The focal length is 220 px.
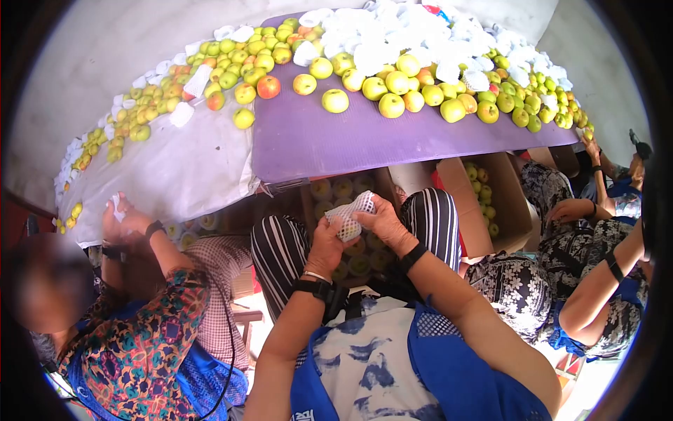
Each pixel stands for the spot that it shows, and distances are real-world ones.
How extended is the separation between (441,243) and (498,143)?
36.6cm

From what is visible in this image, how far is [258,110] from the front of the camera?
0.531 metres

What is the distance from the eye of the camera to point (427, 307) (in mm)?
282

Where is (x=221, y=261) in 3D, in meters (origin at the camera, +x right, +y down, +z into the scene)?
(-0.246, 0.120, 0.435)

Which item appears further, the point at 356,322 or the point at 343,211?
the point at 343,211

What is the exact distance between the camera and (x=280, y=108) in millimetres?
526

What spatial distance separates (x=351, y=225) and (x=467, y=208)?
0.486 meters

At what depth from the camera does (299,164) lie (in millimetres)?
466

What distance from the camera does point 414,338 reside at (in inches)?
8.96

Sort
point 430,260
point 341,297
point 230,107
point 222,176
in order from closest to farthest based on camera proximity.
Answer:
1. point 430,260
2. point 341,297
3. point 222,176
4. point 230,107

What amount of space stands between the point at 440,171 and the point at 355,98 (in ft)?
1.466

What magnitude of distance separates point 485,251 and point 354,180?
569 millimetres

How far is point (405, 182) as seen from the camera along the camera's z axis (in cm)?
89.8

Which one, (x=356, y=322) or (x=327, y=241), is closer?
(x=356, y=322)

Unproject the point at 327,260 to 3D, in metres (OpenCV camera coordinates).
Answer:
(-0.004, 0.099, 0.402)

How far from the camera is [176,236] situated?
623mm

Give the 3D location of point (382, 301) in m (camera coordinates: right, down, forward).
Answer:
(0.105, 0.185, 0.393)

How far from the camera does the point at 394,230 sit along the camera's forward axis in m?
0.387

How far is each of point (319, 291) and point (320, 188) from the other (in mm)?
488

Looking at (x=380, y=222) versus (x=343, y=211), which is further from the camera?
(x=343, y=211)

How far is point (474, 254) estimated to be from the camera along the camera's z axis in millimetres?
641

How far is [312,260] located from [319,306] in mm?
89

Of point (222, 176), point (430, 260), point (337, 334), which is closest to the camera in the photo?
point (337, 334)
